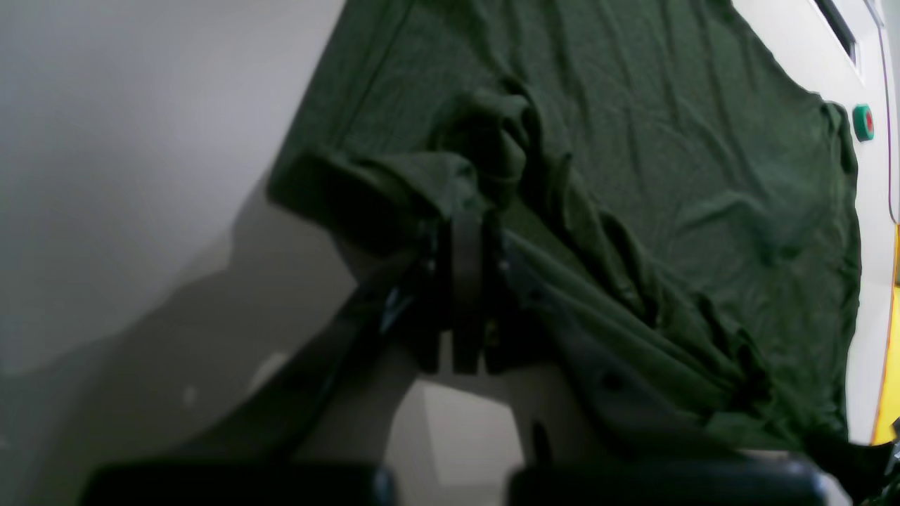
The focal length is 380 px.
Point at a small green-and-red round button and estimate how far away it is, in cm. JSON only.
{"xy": [863, 121], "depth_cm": 51.6}
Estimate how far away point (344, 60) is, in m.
0.204
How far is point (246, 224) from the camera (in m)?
0.181
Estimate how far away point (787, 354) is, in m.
0.397
